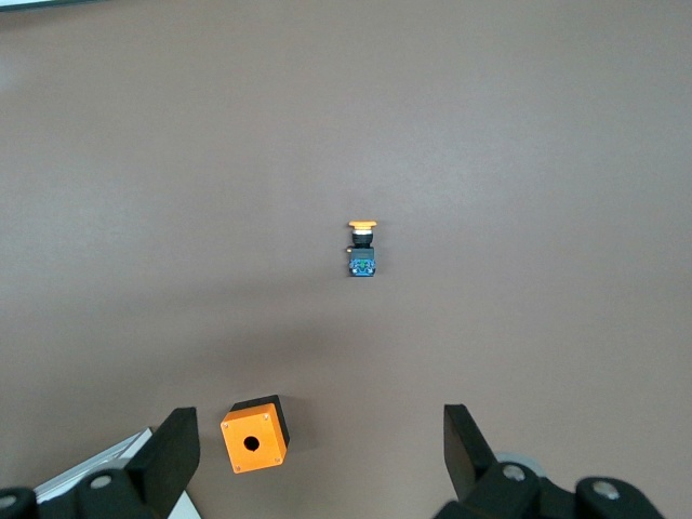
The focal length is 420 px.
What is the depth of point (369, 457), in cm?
63.9
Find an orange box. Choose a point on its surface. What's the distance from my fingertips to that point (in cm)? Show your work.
Where the fingertips would meet: pixel (320, 413), depth ≈ 16.4 cm
Orange box: pixel (255, 433), depth ≈ 57.7 cm
Ahead = object depth - fingertip depth = 57.7 - 16.4 = 41.3 cm
Right of the fingertips ≈ -11.8 cm
Down from the fingertips ≈ 17.8 cm
Total distance = √(ahead² + right² + down²) = √(41.3² + (-11.8)² + 17.8²) = 46.5 cm
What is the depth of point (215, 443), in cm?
64.6
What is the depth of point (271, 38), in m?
0.58
